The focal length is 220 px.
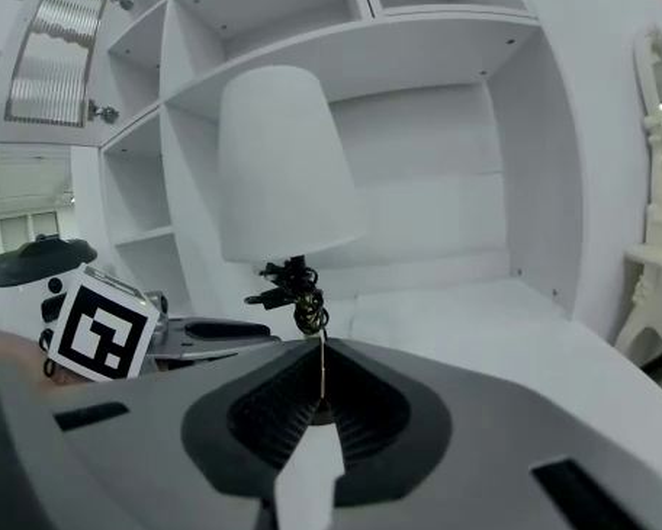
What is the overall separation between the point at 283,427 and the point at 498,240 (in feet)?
1.711

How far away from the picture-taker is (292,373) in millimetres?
84

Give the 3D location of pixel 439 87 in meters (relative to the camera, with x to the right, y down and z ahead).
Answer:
(0.226, -0.353, 0.337)

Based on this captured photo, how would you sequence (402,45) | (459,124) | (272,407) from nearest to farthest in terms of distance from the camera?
(272,407) < (402,45) < (459,124)

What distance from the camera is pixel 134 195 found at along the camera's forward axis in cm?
35.2

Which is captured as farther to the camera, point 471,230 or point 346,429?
point 471,230

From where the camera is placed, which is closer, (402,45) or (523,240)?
(402,45)

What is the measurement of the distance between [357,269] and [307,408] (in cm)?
39.7

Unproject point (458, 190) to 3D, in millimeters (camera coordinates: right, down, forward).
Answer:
(263, -147, 401)

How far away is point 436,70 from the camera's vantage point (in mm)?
271

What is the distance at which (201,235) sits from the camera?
329 mm

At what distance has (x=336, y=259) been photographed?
0.490 metres

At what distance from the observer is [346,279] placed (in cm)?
49.5

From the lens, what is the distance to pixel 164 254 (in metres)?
0.398

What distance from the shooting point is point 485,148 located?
14.26 inches

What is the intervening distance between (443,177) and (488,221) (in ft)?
0.450

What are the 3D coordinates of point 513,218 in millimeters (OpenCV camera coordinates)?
(379, -87, 375)

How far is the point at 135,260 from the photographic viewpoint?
349 mm

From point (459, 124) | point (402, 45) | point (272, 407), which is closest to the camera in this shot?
point (272, 407)

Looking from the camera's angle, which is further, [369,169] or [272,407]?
[369,169]

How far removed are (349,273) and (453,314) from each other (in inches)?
9.02

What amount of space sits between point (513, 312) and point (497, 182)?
0.264 metres

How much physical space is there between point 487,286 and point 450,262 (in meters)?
0.094
